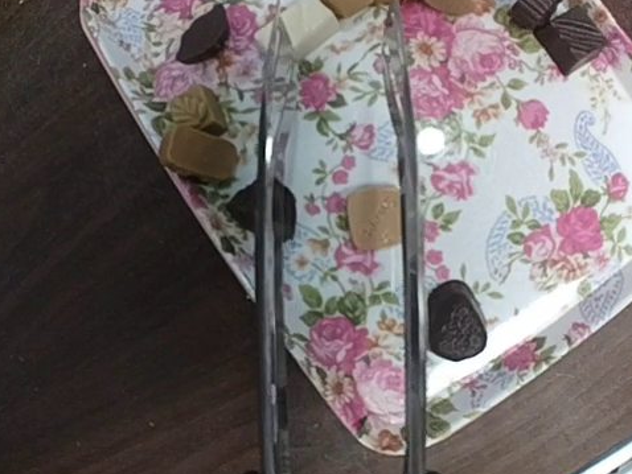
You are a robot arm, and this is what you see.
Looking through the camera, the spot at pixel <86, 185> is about 218 millimetres away.
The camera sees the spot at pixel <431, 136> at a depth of 188 millimetres.
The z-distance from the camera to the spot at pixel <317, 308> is 195 millimetres.
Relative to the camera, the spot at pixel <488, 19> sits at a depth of 184 millimetres.
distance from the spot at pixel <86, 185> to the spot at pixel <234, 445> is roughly 158 millimetres
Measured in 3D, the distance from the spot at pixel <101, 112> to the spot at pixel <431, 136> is 171 millimetres.
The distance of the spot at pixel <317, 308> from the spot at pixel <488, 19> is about 158 millimetres.
